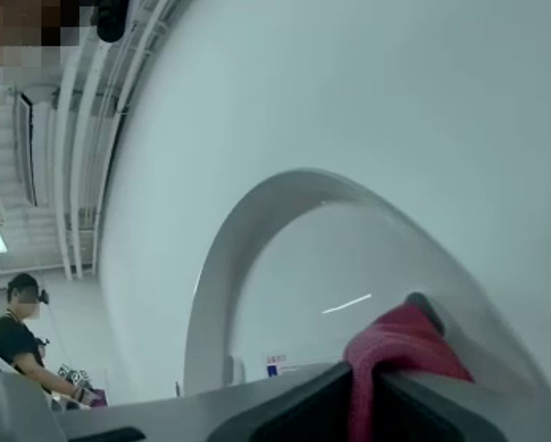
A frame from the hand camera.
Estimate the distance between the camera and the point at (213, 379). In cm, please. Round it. I'd estimate 30 cm.
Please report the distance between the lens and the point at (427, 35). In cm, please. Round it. Somewhere near 21 cm.
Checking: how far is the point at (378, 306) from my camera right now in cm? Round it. That's 17 cm.
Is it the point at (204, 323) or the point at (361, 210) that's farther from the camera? It's the point at (204, 323).
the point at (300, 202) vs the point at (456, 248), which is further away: Looks like the point at (300, 202).
